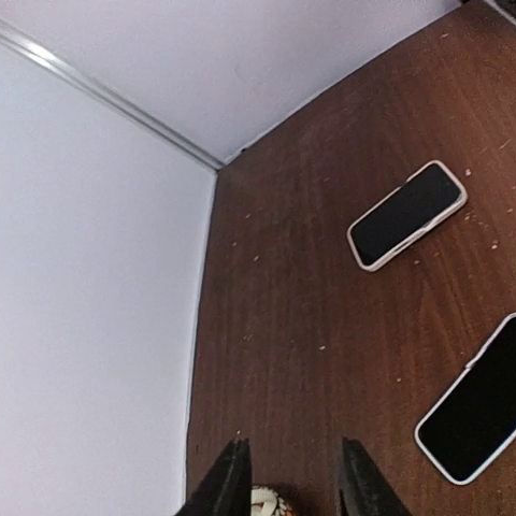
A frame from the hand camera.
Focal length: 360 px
Is the phone case at pixel (460, 201) at a distance of less than 57 centimetres from the tips of the gripper fingers?
yes
